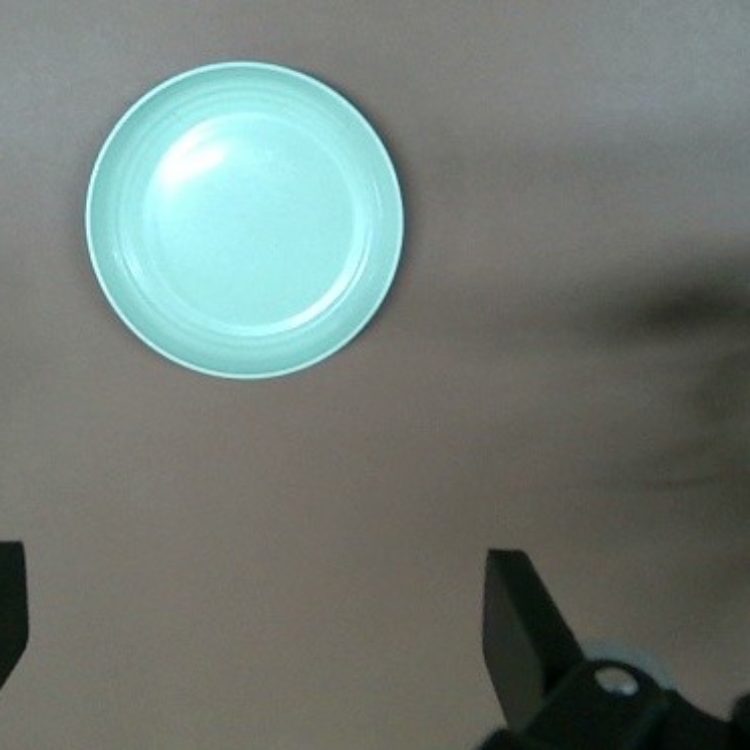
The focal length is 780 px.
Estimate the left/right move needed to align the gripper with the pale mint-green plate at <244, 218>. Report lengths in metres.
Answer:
left: 0.03 m
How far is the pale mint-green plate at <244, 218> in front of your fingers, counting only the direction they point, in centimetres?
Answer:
approximately 35 cm
